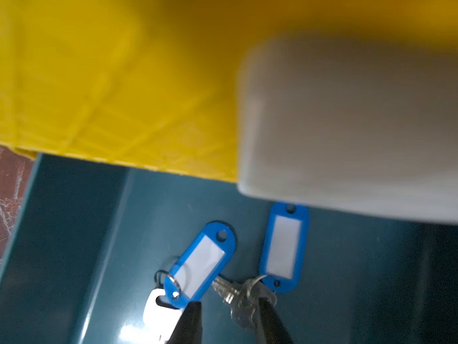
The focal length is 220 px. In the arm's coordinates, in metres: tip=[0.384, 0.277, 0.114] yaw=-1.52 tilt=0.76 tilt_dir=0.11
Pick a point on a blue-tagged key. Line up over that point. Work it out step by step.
Blue-tagged key: at (196, 268)
Spot straight below the gripper: (231, 297)
Gap right in the picture: about -0.020 m
Gap up in the picture: about 0.014 m
Picture right, in the arm's axes = (cos(yaw), sin(yaw)) = (cos(-1.52), sin(-1.52)) = (0.051, -0.999)
Picture up, in the arm's axes = (-sin(yaw), cos(yaw)) = (0.999, 0.051)
Move = gap right * picture right + gap up * picture up = -0.020 * (0.051, -0.999) + 0.014 * (0.999, 0.051) = (0.013, 0.021) m
Goal = tip + move = (0.384, 0.277) + (0.013, 0.021) = (0.397, 0.298) m
Distance to move = sqrt(0.013^2 + 0.021^2) = 0.025 m
Already lined up (within 0.02 m)? 0.025 >= 0.02, so no
